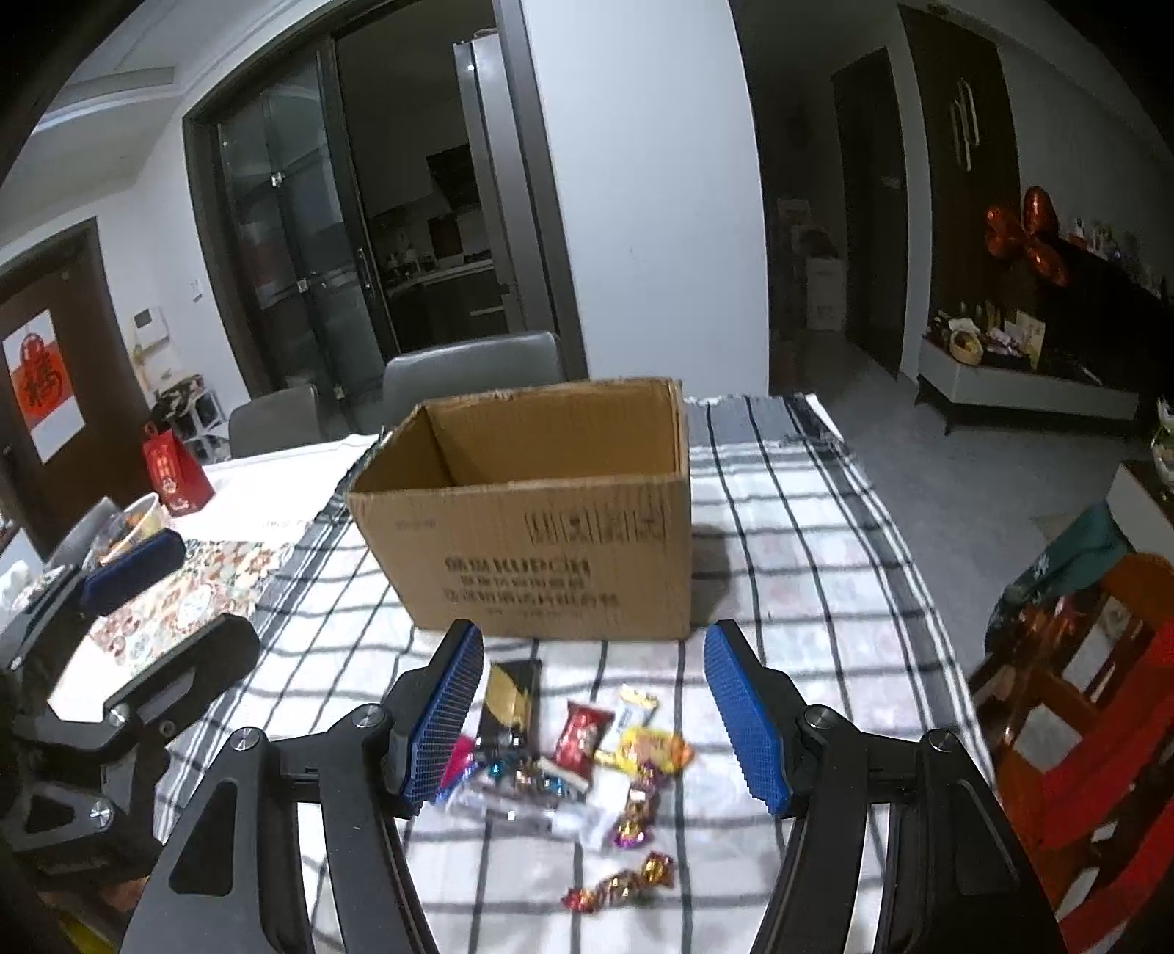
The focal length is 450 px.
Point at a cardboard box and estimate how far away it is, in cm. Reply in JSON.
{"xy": [543, 543], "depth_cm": 27.8}
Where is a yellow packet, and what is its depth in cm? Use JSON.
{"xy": [652, 748], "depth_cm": 25.1}
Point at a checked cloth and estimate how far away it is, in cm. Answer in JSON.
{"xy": [807, 587], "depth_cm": 34.9}
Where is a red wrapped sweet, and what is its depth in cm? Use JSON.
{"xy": [582, 734], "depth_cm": 26.5}
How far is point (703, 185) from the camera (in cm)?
102.9
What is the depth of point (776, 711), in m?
0.080
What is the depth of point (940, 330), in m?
1.635
